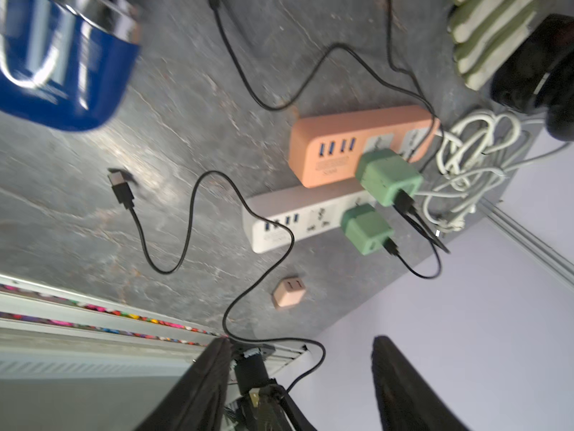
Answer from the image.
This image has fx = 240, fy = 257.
How far away does the spot at column 85, row 138 sit from the point where this was shot?
Answer: 152 mm
Which is further into the scene, the spot at column 127, row 24 or the spot at column 154, row 370?
Answer: the spot at column 154, row 370
Tell me the distance between the camera and the spot at column 410, row 297.
Answer: 713 mm
In the actual world, the spot at column 490, row 202 is how far from the spot at column 562, row 158?
Answer: 183 mm
what depth is the spot at column 562, row 158 at
Answer: 487 mm
What distance separates the spot at column 546, row 185 from the spot at column 154, row 370?
Answer: 897 mm
What's the distance between the spot at column 127, row 24 and the spot at column 410, row 297?
Answer: 808 mm
